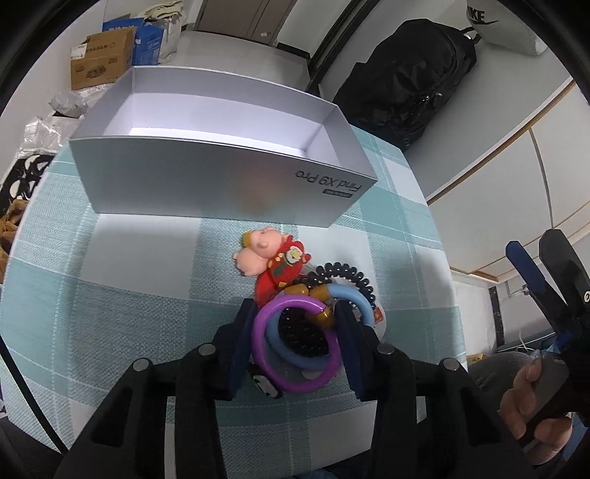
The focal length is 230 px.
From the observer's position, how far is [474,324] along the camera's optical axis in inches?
43.06

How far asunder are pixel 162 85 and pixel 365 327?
21.1cm

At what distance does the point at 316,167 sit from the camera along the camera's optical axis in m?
0.117

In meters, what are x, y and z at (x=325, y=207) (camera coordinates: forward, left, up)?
(0.155, -0.021, 0.031)

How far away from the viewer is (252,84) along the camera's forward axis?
0.141m

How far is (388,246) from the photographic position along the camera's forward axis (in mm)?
208

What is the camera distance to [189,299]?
11.6 centimetres

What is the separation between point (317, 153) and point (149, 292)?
0.177 meters

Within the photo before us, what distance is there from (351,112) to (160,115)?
1.498ft

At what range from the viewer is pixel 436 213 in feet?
1.575

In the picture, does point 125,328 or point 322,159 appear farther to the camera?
point 322,159

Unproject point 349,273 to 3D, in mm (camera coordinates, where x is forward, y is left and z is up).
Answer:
(136, -34, -13)

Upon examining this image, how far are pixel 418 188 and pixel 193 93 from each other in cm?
31.7

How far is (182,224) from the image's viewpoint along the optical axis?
132 mm

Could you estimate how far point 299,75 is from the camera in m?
1.360

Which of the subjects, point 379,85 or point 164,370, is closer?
point 164,370

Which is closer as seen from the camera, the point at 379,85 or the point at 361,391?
the point at 361,391

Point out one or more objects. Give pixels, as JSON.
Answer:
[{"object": "purple ring", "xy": [295, 346]}, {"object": "blue ring", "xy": [313, 338]}, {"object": "black coil hair tie", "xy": [351, 276]}]
